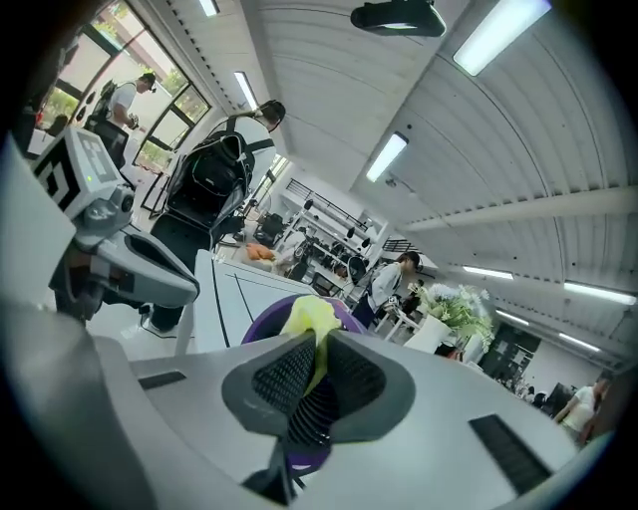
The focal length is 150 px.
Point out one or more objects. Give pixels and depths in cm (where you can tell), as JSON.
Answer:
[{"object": "cloth", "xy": [309, 319], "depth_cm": 10.3}, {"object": "purple ring", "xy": [256, 323]}]

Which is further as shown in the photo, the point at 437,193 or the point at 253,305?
the point at 437,193

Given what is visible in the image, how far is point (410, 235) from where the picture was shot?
3846 millimetres

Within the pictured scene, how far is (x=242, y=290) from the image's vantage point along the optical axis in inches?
15.69

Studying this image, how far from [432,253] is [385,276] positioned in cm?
341.9

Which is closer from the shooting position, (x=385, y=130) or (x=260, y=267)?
(x=385, y=130)

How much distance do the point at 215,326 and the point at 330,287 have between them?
3.003m

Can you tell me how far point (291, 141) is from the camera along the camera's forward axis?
313.0cm

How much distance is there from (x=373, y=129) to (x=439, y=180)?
123.6 centimetres

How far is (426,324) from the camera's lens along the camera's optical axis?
1.088 ft

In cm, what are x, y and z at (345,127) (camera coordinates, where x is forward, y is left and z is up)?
(193.9, -36.7, 203.8)

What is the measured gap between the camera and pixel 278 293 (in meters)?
0.530

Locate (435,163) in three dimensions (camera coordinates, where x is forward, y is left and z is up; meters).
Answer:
(1.592, -1.563, 1.284)

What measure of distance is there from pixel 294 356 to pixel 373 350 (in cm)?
4.6

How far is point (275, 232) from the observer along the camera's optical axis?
3557 mm

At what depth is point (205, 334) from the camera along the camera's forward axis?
20.3 cm

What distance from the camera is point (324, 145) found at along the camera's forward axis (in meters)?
2.674

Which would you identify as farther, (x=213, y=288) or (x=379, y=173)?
(x=379, y=173)
